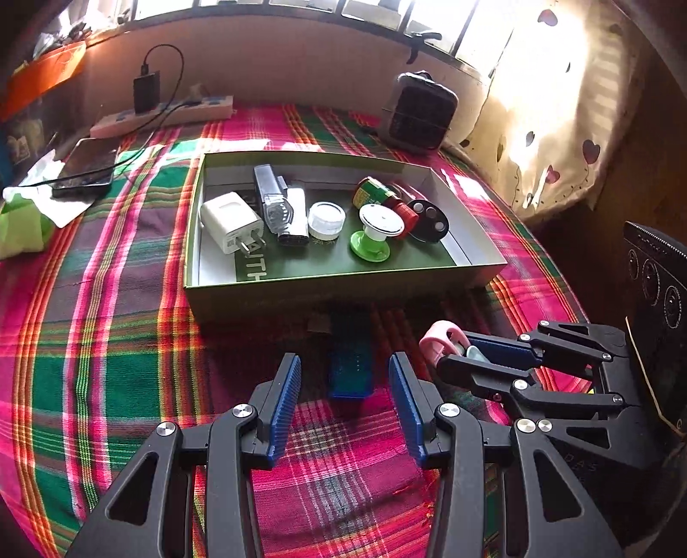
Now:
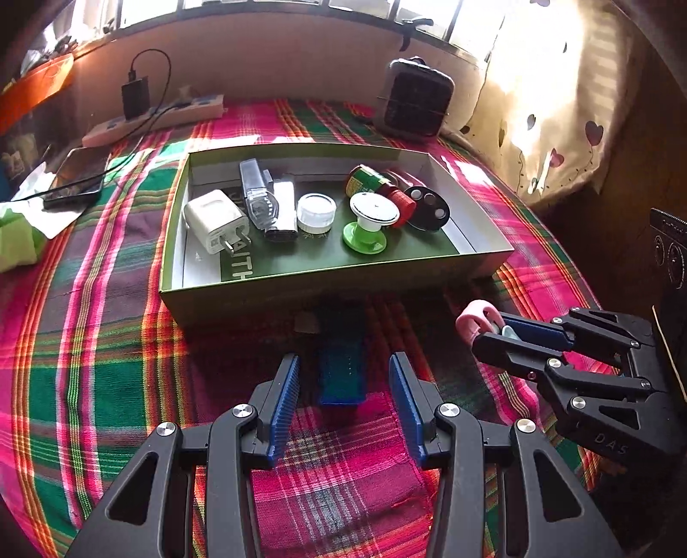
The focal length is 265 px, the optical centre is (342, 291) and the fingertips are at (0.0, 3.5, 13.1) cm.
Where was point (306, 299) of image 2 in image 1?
[316, 303]
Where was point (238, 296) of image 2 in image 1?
[255, 296]
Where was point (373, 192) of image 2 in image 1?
[380, 203]
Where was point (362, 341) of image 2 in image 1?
[368, 342]
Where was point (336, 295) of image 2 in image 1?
[344, 300]
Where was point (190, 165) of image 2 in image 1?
[205, 166]
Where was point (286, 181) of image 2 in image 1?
[297, 188]
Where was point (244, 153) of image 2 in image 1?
[257, 157]
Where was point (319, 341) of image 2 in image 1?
[331, 342]
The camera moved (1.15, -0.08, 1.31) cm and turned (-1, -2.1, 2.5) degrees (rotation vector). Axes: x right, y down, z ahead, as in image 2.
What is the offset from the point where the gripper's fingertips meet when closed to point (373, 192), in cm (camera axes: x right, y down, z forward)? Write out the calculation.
Match in image 1: (380, 203)
Lens distortion: small
Without the rotation = (380, 203) rotated by (1, 2.1, -2.5) degrees = (386, 196)
Shift in x = 386 − 373 = 13 px
Pixels from centre = 386 − 342 = 44 px
Depth = (focal length × move right − pixels from centre × move ahead) ÷ shift = (265 × 1.15 − 44 × 1.31) ÷ 13 = (304.75 − 57.64) ÷ 13 = 247.11 ÷ 13 = 19.0 cm
Right of the camera ≈ 2.3 cm
Down from the camera ≈ -7.6 cm
Offset = (right, down, depth) − fingertips = (2.3, -7.6, 19.0) − (0.0, 3.5, 13.1) = (2.3, -11.1, 5.9) cm
Between the fingers? no
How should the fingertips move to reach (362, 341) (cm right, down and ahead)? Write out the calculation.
Match in image 1: (368, 342)
Lens distortion: small
Without the rotation = (368, 342) rotated by (1, 2.1, -2.5) degrees = (380, 336)
Shift in x = 380 − 362 = 18 px
Pixels from centre = 380 − 342 = 38 px
Depth = (focal length × move right − pixels from centre × move ahead) ÷ shift = (265 × 1.15 − 38 × 1.31) ÷ 18 = (304.75 − 49.78) ÷ 18 = 254.97 ÷ 18 = 14.2 cm
Right of the camera = (x − centre x) × depth ÷ focal length = (362 − 342) × 14.2 ÷ 265 = 1.1 cm
Down from the camera = (y − centre y) × depth ÷ focal length = (341 − 291) × 14.2 ÷ 265 = 2.7 cm
Offset = (right, down, depth) − fingertips = (1.1, 2.7, 14.2) − (0.0, 3.5, 13.1) = (1.1, -0.8, 1.1) cm
Between the fingers? maybe
